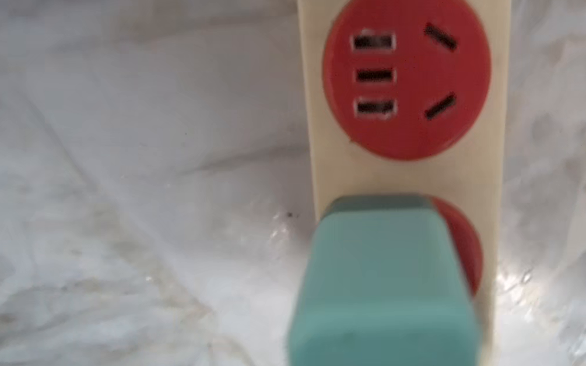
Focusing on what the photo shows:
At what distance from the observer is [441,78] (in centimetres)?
7.9

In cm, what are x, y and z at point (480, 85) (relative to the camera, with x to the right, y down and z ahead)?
(4.1, -2.0, 7.8)

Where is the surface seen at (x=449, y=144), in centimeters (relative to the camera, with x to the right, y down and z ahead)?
(3.5, -0.8, 8.3)

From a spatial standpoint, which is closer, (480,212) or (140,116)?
(480,212)

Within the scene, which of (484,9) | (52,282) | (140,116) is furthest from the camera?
(52,282)

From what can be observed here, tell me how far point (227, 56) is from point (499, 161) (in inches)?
3.05

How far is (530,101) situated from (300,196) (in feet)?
0.24

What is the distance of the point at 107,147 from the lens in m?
0.13

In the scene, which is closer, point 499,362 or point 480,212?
point 480,212

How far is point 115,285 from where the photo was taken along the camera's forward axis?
0.14 m

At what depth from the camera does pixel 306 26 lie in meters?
0.08

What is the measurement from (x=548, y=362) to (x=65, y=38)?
18.1 centimetres

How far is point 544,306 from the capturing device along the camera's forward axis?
121mm

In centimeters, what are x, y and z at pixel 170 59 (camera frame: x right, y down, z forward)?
(-3.2, -3.2, 11.9)

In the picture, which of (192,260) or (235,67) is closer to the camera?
(235,67)

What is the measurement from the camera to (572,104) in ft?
0.33

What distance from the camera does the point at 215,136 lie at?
12.3 cm

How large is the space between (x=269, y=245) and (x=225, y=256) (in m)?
0.01

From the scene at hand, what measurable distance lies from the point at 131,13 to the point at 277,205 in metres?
0.06

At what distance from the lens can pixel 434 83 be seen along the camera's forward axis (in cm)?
8.0

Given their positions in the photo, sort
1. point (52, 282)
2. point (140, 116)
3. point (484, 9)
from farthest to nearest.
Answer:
point (52, 282)
point (140, 116)
point (484, 9)

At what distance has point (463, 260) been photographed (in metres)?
0.09
